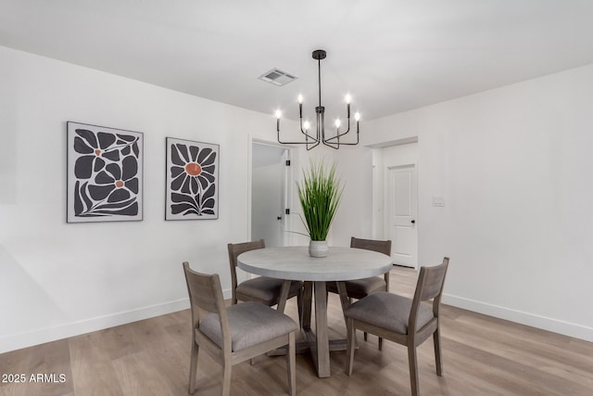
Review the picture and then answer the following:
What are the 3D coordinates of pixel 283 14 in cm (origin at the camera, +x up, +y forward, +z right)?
(115, 187, -8)

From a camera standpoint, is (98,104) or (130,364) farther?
(98,104)

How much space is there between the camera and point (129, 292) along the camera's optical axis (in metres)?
2.84

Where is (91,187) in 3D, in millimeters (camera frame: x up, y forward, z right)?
(89, 2604, -1795)

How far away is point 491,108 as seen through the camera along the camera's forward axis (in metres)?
3.11

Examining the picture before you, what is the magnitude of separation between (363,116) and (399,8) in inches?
90.9

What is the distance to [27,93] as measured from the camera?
2359 mm

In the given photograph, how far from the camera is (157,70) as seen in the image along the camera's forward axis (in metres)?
2.65

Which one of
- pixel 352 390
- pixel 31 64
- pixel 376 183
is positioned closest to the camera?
pixel 352 390

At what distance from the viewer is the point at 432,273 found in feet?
5.47

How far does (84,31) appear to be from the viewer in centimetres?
208

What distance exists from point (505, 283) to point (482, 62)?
2.14 m

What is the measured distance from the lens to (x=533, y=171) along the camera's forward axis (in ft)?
9.31

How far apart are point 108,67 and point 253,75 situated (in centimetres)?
125

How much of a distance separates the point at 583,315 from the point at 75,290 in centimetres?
437

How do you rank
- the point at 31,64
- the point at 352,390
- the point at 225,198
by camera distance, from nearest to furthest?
the point at 352,390
the point at 31,64
the point at 225,198

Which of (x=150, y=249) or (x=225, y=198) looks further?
(x=225, y=198)

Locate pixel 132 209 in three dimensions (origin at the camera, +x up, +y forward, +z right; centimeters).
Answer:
(-11, 283, -156)

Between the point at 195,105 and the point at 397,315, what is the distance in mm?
2880

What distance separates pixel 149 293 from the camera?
9.74ft

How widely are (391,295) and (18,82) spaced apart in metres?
3.27

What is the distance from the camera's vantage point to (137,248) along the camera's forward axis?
289 centimetres

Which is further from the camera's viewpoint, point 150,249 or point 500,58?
point 150,249
